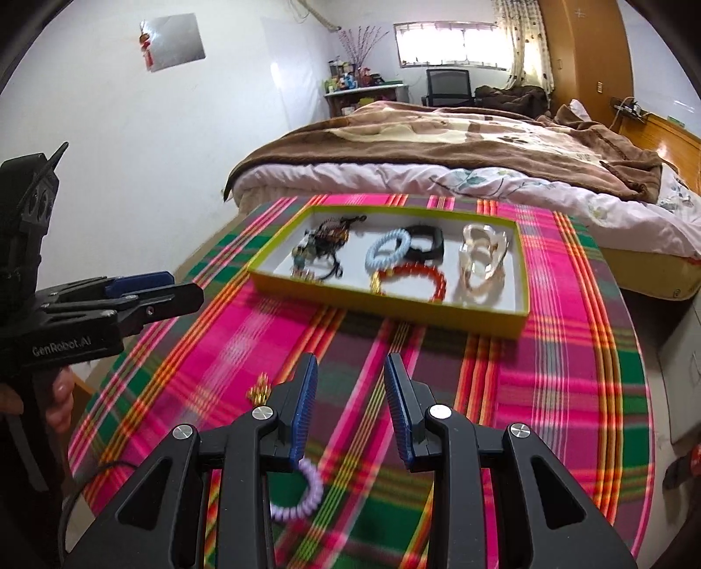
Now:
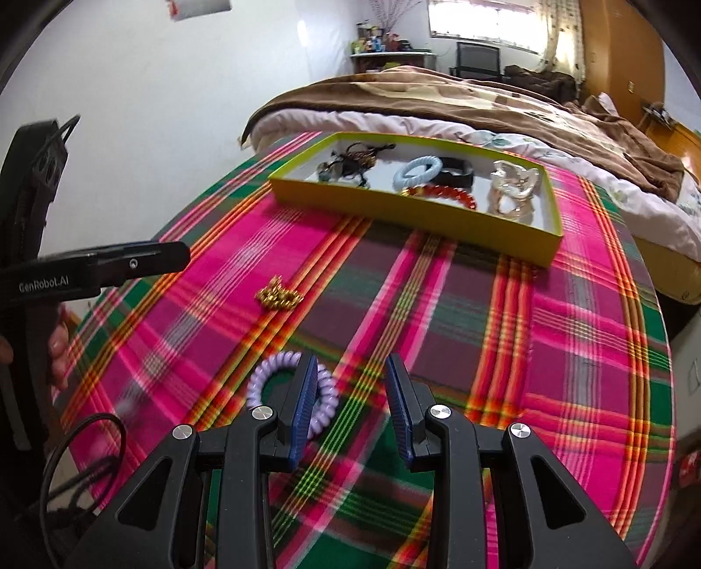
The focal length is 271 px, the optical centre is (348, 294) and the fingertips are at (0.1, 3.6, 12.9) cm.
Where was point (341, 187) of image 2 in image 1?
[313, 285]
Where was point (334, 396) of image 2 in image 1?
[319, 485]
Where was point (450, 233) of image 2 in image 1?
[419, 320]
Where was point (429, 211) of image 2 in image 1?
[397, 304]
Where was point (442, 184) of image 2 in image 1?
[413, 259]
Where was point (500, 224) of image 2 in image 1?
[466, 312]
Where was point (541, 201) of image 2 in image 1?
[513, 260]
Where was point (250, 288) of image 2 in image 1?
[241, 387]
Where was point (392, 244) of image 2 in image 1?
[365, 337]
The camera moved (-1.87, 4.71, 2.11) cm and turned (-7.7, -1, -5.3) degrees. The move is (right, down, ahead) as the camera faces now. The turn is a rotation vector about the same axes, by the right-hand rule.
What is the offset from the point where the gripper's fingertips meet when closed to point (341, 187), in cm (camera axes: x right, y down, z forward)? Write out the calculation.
Same point in image 1: (313, 285)
Lens distortion: too large to triangulate
Estimated depth ~ 22.1 cm
Right of the camera ~ -0.6 cm
Down from the camera ~ -9.2 cm
Offset = (right, down, depth) - fingertips = (-0.6, -9.2, 22.1) - (0.1, 3.6, 12.9) = (-0.7, -12.8, 9.2) cm
Would closing now pinch that exact spot? no
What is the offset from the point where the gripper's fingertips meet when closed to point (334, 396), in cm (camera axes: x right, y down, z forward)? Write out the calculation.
Same point in image 1: (319, 485)
Lens distortion: too large to triangulate
Estimated depth ~ 13.4 cm
Right of the camera ~ -0.8 cm
Down from the camera ~ 5.3 cm
Offset = (right, down, depth) - fingertips = (-0.8, 5.3, 13.4) - (0.1, 3.6, 12.9) = (-0.9, 1.7, 0.5) cm
Would closing now pinch that exact spot? maybe
